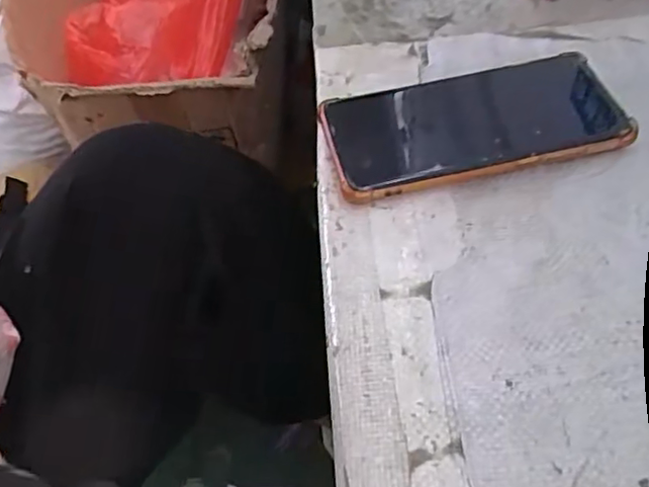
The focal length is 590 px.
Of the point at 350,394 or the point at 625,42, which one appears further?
the point at 625,42

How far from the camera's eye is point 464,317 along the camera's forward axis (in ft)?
0.92

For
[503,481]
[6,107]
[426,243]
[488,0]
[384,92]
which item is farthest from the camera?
[6,107]

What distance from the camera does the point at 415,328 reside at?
273 mm

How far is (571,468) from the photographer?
239mm

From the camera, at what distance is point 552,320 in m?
0.28

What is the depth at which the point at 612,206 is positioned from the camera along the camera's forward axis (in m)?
0.31

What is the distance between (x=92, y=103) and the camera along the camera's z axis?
54.4 cm

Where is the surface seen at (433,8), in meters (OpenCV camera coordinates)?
(0.077, -0.166, 0.421)

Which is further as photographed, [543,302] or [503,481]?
[543,302]

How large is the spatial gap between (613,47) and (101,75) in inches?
17.30

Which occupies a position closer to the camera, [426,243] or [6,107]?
[426,243]

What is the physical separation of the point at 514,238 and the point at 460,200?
35 mm

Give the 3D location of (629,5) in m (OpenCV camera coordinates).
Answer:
(0.207, -0.161, 0.403)

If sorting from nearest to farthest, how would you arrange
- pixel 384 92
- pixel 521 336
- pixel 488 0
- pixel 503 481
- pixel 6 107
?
pixel 503 481
pixel 521 336
pixel 384 92
pixel 488 0
pixel 6 107

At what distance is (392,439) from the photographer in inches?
9.59

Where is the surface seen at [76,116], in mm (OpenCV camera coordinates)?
(-233, -118, 559)

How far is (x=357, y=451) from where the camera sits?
24.3 cm

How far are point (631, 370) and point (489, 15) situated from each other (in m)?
0.26

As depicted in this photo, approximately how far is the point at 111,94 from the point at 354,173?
0.31 m

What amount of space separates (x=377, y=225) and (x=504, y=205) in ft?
0.23

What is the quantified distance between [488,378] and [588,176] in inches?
5.19

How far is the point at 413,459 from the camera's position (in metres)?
0.24
